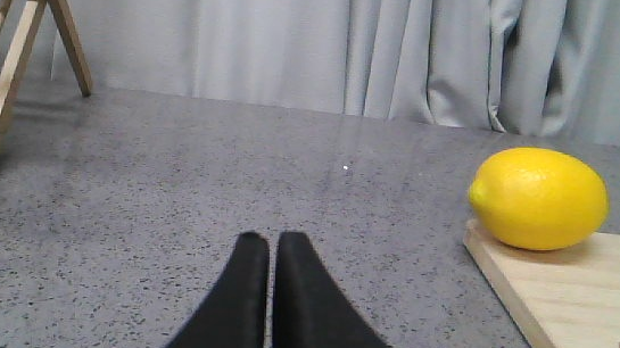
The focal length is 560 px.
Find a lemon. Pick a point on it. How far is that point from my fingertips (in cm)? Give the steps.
Where the fingertips would meet: at (271, 272), depth ≈ 11.6 cm
Lemon: at (539, 198), depth ≈ 33.5 cm
Forward = object depth − fingertip depth = 33.5 − 11.6 = 21.9 cm
Right of the fingertips ≈ 15.8 cm
Down from the fingertips ≈ 1.8 cm
Straight-line distance = √(forward² + right² + down²) = √(21.9² + 15.8² + 1.8²) = 27.1 cm
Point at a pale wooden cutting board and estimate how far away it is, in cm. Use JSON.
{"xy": [570, 299], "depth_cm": 31.2}
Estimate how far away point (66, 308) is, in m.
0.285
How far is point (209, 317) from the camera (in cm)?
8.0
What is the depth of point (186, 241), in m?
0.362
